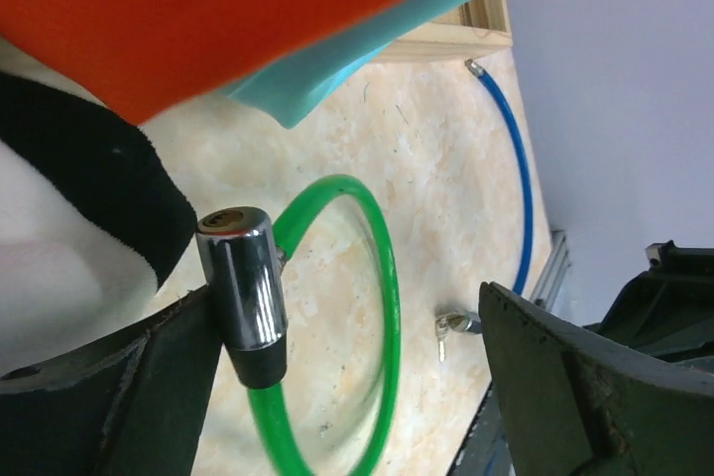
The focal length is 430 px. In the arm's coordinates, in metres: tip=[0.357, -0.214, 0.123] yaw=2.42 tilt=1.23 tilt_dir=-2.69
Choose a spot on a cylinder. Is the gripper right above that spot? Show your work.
Cylinder: pixel (236, 245)
Where the gripper would land: (196, 300)
Gap right in the image ≈ -0.046 m, after correcting for the viewing angle (in raw pixels, the point is right of the landing spot)
Gap up in the image ≈ 0.011 m
Image right, in the arm's axes = (cos(yaw), sin(yaw)) = (cos(2.42), sin(2.42)) = (-0.751, 0.661)
Image up, in the arm's axes = (-sin(yaw), cos(yaw)) = (-0.661, -0.751)
Move = gap right × image right + gap up × image up = -0.046 × (-0.751, 0.661) + 0.011 × (-0.661, -0.751) = (0.027, -0.039) m
New position = tip + move = (0.357, -0.214) + (0.027, -0.039) = (0.384, -0.253) m
Length of the move = √(0.027² + (-0.039)²) = 0.047 m
Lined up (within 0.02 m)? 0.047 ≥ 0.02, so no
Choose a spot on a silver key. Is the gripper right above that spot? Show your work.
Silver key: pixel (440, 324)
Where the gripper would land: (196, 300)
Gap right in the image ≈ 0.263 m
Gap up in the image ≈ -0.015 m
Image right, in the arm's axes = (cos(yaw), sin(yaw)) = (cos(2.42), sin(2.42)) = (-0.751, 0.661)
Image up, in the arm's axes = (-sin(yaw), cos(yaw)) = (-0.661, -0.751)
Move = gap right × image right + gap up × image up = 0.263 × (-0.751, 0.661) + (-0.015) × (-0.661, -0.751) = (-0.188, 0.185) m
New position = tip + move = (0.357, -0.214) + (-0.188, 0.185) = (0.169, -0.029) m
Length of the move = √((-0.188)² + 0.185²) = 0.264 m
Lined up (within 0.02 m)? 0.264 ≥ 0.02, so no
